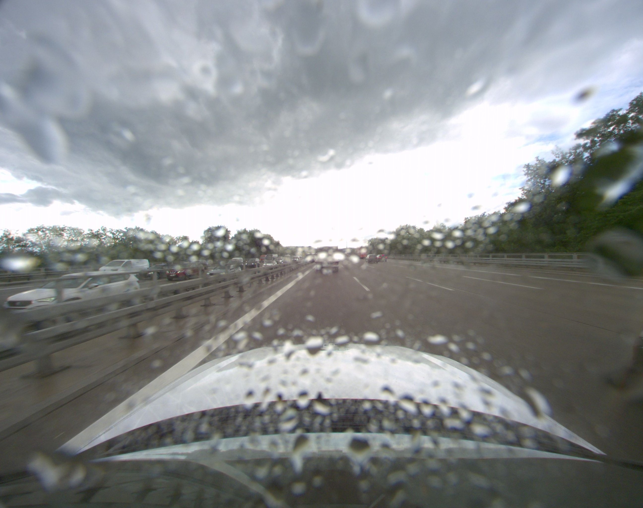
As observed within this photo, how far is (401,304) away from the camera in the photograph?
285 inches

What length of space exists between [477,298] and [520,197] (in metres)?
31.6

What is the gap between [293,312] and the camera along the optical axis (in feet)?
21.1

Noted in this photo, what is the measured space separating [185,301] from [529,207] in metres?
38.8

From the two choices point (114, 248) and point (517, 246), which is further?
point (114, 248)

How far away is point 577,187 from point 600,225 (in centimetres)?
725

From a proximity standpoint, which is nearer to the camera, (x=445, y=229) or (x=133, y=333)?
(x=133, y=333)

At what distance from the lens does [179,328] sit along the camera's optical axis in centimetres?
495

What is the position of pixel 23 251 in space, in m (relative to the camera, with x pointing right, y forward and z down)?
(-96.21, 76.62, -0.34)

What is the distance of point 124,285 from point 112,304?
9.16m

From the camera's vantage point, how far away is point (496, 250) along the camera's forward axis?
102ft

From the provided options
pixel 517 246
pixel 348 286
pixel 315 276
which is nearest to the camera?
pixel 348 286

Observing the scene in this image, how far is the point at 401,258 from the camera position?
60478mm

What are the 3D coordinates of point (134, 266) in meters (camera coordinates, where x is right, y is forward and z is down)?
(-21.26, 26.66, 1.46)

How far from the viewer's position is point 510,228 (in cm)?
2875

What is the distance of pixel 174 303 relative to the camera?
5.18 metres

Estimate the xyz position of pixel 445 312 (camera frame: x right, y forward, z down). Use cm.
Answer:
(306, 615, 151)

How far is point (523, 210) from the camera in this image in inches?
1255

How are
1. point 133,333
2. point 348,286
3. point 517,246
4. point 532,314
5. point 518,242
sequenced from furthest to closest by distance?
point 518,242 → point 517,246 → point 348,286 → point 532,314 → point 133,333

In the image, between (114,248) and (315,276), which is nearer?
(315,276)

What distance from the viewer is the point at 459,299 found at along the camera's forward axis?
7.80m

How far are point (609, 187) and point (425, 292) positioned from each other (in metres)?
22.7

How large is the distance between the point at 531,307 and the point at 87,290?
15246 mm
